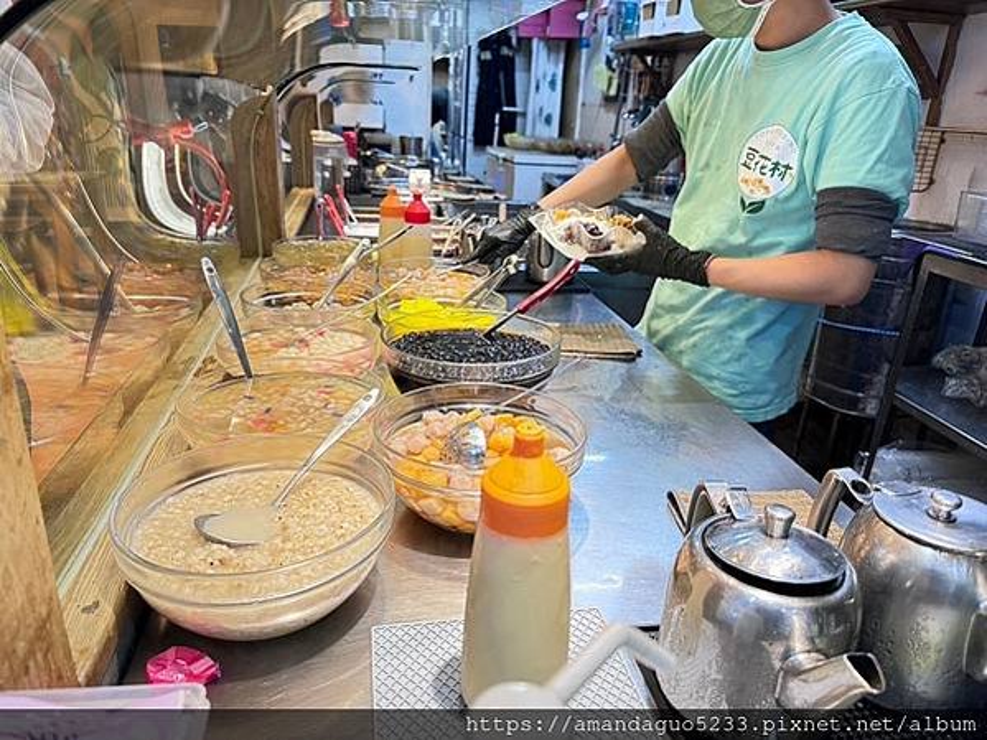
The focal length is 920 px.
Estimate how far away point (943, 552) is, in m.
0.701
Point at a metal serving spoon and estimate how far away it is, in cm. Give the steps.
Position in the image: (266, 516)
Endpoints: (218, 543), (379, 394)
Span in the image = √((379 - 218)² + (543 - 394)²) = 219 px
True span ≈ 19.2 cm
Depth = focal length · true span / span in the image = 920 · 19.2 / 219 = 80.7 cm
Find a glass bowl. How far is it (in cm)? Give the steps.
Position in the image: (252, 580)
Endpoints: (117, 561), (391, 521)
Span in the image = √((391 - 117)² + (561 - 521)²) = 277 px
True span ≈ 22.6 cm
Depth = focal length · true span / span in the image = 920 · 22.6 / 277 = 75.1 cm
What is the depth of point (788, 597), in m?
0.655
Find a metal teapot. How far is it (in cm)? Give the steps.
Position in the image: (760, 612)
Endpoints: (689, 506), (824, 707)
Span in the image = √((824 - 689)² + (707 - 506)²) = 242 px
True span ≈ 17.5 cm
Depth = focal length · true span / span in the image = 920 · 17.5 / 242 = 66.5 cm
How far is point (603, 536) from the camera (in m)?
0.946
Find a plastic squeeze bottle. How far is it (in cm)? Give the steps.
Position in the image: (518, 569)
Endpoints: (508, 678), (531, 421)
Span in the image = √((531 - 508)² + (678 - 421)²) = 258 px
True span ≈ 17.9 cm
Depth = focal length · true span / span in the image = 920 · 17.9 / 258 = 63.8 cm
